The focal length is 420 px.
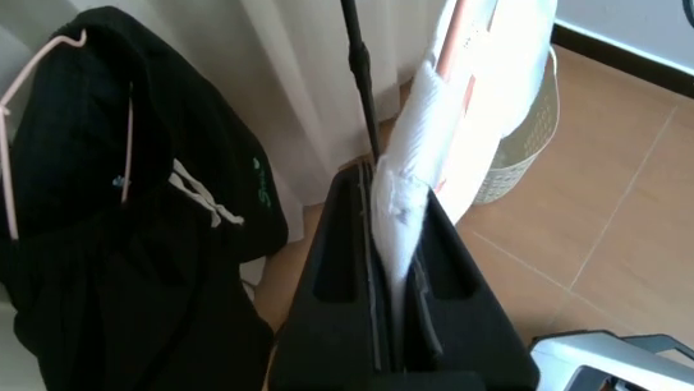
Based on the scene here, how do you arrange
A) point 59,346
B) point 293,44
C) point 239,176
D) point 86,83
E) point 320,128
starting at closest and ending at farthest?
1. point 59,346
2. point 86,83
3. point 239,176
4. point 293,44
5. point 320,128

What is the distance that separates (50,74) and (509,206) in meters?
1.253

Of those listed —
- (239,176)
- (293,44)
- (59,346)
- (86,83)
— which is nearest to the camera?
(59,346)

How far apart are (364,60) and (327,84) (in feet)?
1.437

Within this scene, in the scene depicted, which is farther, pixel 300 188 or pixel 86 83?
pixel 300 188

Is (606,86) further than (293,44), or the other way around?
(606,86)

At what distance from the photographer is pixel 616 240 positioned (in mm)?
1224

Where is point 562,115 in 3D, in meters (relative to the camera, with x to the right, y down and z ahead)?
(0.741, -0.276, 1.433)

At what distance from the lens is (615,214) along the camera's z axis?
4.123 ft

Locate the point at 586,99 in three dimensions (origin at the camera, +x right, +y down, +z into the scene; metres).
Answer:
(0.826, -0.335, 1.440)

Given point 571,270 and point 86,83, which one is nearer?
point 86,83

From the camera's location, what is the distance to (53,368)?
296mm

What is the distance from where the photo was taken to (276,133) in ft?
3.419

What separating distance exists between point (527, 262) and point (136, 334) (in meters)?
1.159

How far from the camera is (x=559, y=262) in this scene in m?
1.233

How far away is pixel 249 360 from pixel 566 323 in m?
0.950

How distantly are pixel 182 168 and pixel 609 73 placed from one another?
1.549m

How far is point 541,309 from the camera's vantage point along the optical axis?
118.9 centimetres

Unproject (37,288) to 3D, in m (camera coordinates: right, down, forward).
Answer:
(-0.215, 0.064, 0.287)

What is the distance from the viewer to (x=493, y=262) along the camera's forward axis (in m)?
1.274

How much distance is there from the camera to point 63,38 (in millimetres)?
380

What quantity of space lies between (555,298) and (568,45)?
0.908 m

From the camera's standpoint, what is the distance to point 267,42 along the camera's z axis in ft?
2.660
